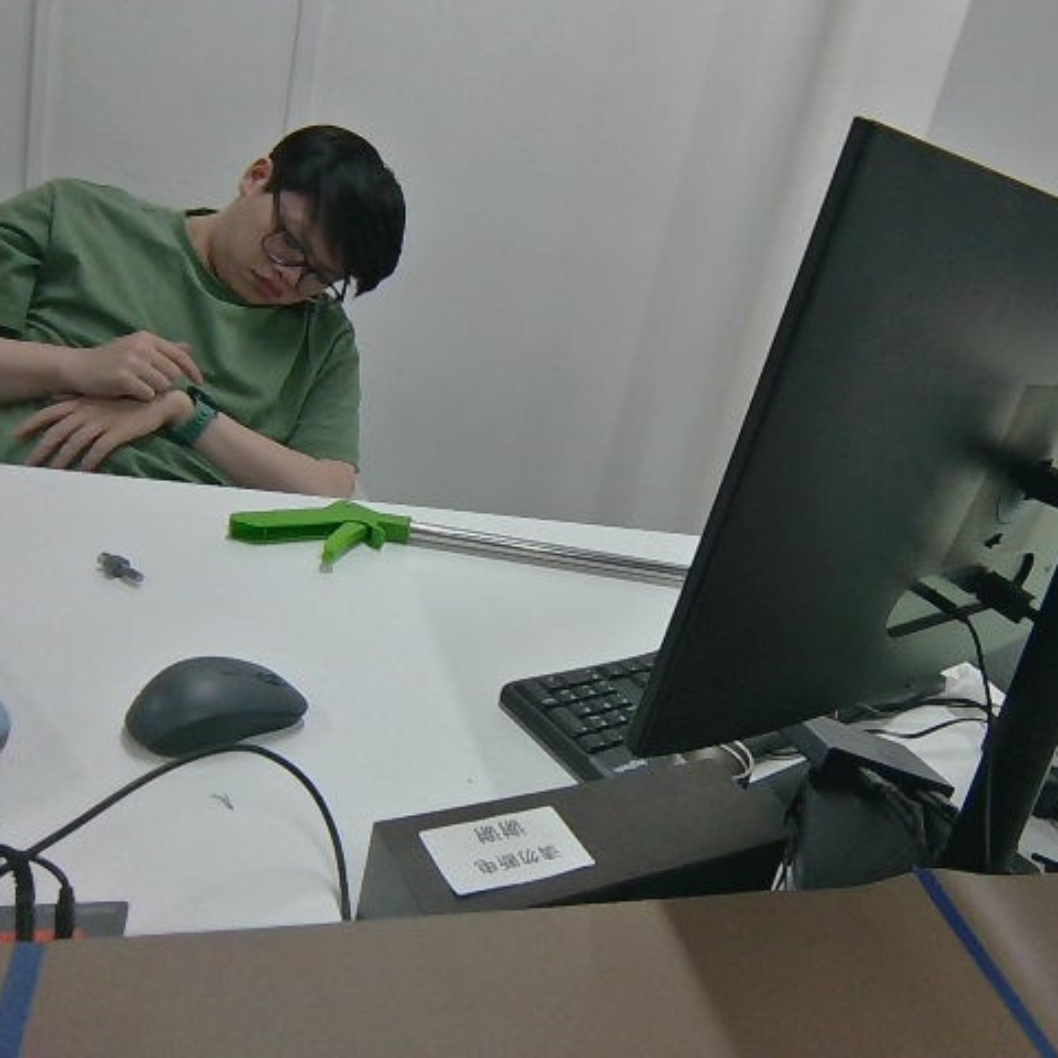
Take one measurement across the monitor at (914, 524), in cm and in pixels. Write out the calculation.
Physical span ≈ 31.2 cm
Edge pixels: (845, 705), (1042, 193)
Span in pixels = √((1042 − 845)² + (705 − 193)²) = 549 px
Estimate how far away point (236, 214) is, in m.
1.334
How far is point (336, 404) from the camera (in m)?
1.405
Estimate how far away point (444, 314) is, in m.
2.247
